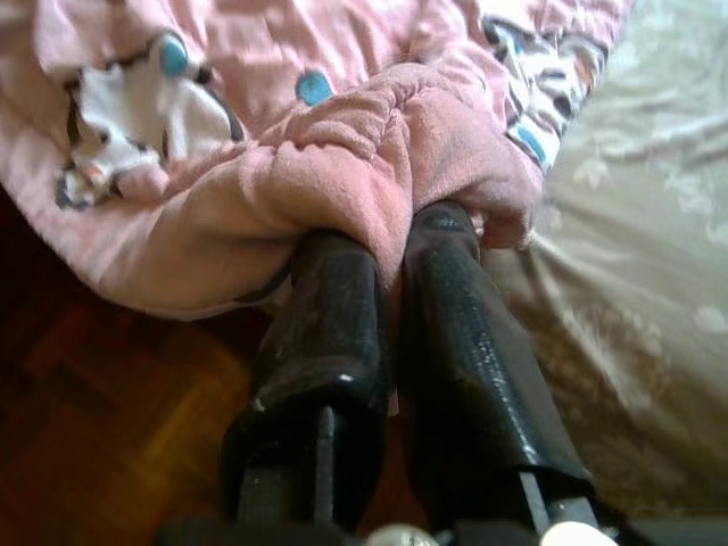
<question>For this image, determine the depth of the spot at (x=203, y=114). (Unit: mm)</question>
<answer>Close to 344 mm.</answer>
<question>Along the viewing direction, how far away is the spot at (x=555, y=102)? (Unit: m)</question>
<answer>It's 0.391 m away.</answer>
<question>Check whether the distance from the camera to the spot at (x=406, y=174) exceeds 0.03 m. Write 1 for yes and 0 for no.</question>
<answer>1</answer>
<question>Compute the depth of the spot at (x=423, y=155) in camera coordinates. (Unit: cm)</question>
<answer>The camera is 8.9 cm from the spot at (x=423, y=155).</answer>
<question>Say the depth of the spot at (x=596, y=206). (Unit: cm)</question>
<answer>Estimated at 35.3 cm.</answer>
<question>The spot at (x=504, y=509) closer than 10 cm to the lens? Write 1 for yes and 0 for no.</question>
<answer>1</answer>
